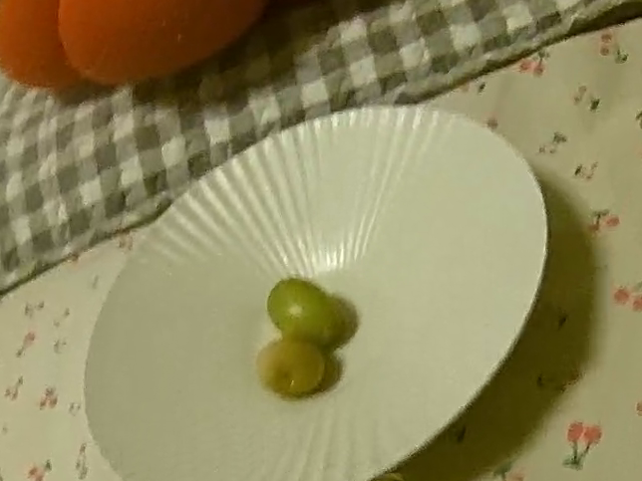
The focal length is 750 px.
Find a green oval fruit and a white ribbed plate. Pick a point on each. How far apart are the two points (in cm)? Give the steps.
Green oval fruit: at (300, 309), depth ≈ 31.7 cm
White ribbed plate: at (416, 214), depth ≈ 33.5 cm
Difference across the image ≈ 6.6 cm
Depth difference = 33.5 − 31.7 = 1.8 cm
Straight-line distance = √(difference across the image² + depth difference²) = √(6.6² + 1.8²) = 6.8 cm
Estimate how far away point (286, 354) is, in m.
0.306
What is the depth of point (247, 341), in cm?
34.5
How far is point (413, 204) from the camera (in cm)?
33.7
